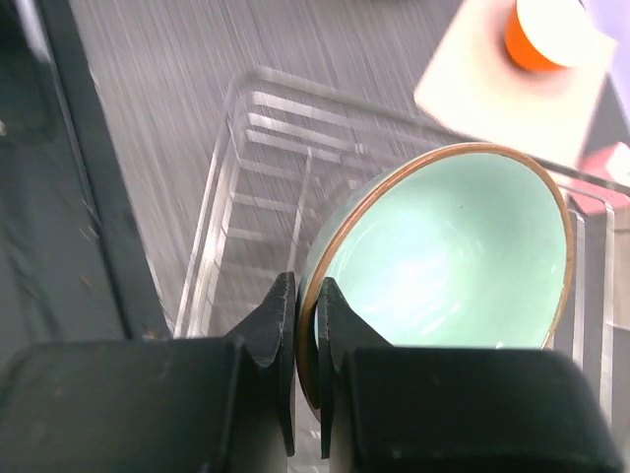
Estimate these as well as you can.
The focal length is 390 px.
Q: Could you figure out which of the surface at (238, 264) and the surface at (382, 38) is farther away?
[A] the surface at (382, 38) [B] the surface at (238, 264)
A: A
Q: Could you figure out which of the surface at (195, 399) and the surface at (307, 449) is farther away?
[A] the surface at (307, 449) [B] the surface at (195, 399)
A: A
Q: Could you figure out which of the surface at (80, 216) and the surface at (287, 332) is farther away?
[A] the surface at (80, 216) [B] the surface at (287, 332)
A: A
